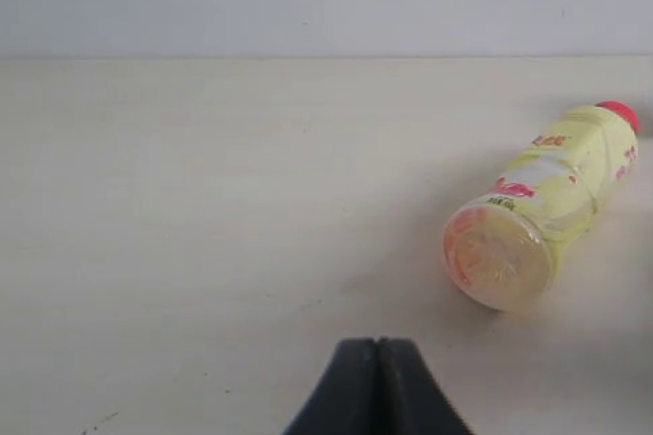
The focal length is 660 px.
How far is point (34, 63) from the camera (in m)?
0.637
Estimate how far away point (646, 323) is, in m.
0.368
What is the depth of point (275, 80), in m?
0.618
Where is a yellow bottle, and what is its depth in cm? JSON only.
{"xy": [508, 237], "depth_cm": 32.5}
